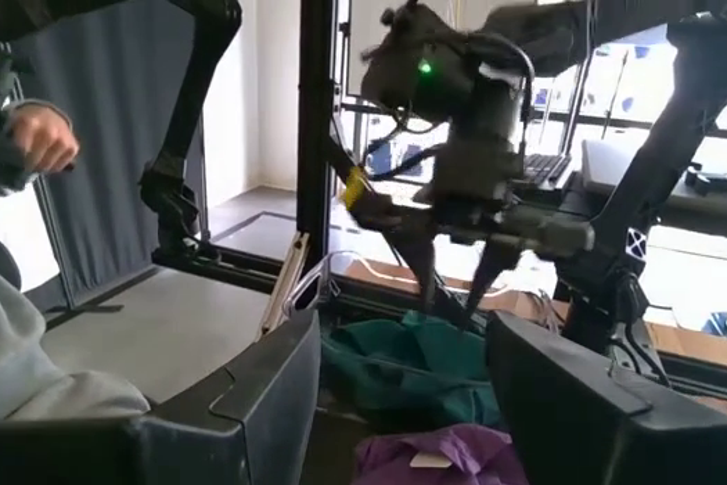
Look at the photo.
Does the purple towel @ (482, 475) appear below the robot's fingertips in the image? yes
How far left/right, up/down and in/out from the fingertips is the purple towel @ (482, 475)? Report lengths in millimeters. right by 79mm; down by 228mm; forward by 165mm
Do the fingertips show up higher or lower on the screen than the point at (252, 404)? higher
